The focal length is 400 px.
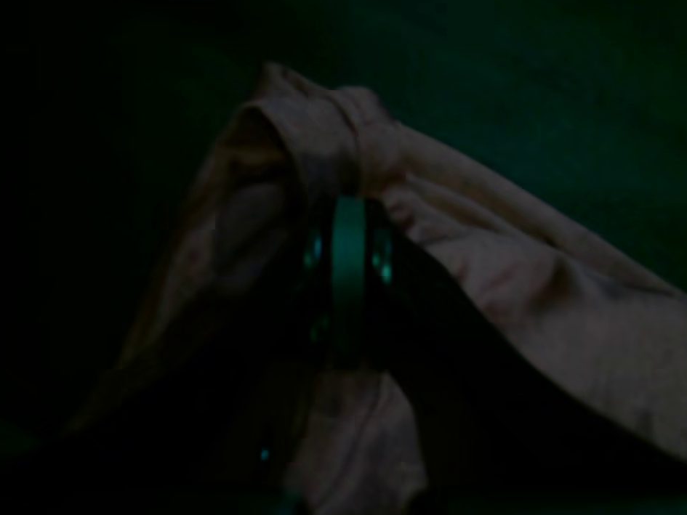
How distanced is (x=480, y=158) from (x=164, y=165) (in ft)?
0.378

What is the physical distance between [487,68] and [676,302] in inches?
3.97

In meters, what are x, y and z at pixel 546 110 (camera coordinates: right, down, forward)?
(0.065, -0.048, 0.126)

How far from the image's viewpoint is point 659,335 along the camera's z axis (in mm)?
128

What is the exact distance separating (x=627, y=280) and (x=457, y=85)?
0.283ft

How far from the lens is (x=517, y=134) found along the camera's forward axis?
0.129m

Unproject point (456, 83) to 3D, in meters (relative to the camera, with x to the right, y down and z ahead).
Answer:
(0.037, -0.057, 0.129)

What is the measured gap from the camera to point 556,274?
12.8 cm

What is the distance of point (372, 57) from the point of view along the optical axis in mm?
131

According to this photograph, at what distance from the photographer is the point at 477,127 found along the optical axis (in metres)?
0.131

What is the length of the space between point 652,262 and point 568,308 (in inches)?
1.35

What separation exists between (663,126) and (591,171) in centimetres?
2.4

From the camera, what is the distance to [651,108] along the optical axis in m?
0.121

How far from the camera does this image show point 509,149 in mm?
131

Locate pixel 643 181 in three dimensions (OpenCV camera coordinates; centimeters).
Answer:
(9.7, -2.5, 12.6)

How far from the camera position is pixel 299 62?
136mm

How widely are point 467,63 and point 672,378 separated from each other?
12.4 cm

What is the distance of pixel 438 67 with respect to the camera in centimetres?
12.9
